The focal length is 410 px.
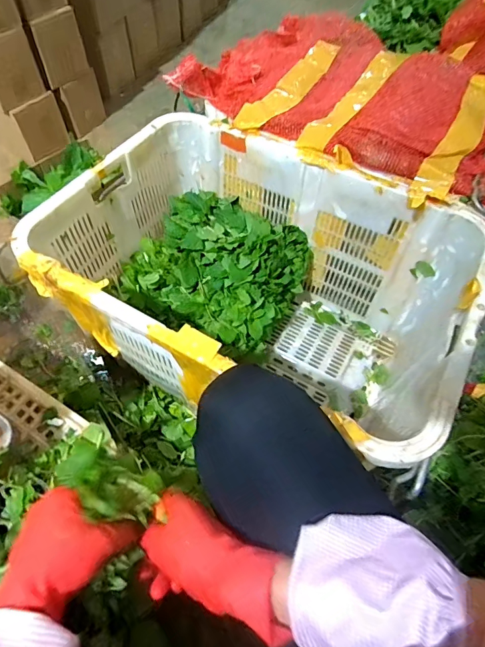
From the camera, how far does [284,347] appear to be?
0.923m

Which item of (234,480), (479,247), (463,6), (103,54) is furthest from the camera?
(103,54)

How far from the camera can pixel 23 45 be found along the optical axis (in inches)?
40.03

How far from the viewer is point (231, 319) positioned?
0.828 m

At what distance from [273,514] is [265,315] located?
1.529 feet

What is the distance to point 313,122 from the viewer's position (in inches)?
29.97

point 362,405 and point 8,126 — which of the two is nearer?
point 362,405

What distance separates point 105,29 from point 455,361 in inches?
56.53

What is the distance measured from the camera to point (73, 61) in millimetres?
1153

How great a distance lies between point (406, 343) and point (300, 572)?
63.4 cm

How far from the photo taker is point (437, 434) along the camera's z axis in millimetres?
475

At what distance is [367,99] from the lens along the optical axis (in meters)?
0.763

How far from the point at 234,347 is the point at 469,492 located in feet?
1.464

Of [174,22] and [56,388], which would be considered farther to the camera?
[174,22]

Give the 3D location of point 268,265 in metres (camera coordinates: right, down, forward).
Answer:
(0.051, -0.116, 0.811)

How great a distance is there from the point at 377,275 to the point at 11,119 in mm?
1071

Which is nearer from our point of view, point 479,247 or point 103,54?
point 479,247

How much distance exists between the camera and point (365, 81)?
2.635 ft

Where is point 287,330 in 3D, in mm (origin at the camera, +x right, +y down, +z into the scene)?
(102, 14, 940)

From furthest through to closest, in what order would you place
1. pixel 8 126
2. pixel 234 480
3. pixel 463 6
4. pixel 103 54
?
1. pixel 103 54
2. pixel 8 126
3. pixel 463 6
4. pixel 234 480

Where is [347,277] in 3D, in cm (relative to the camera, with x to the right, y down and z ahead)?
(22.8, -10.3, 90.4)

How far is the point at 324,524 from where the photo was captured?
0.363 metres

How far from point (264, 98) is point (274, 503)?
2.357 ft
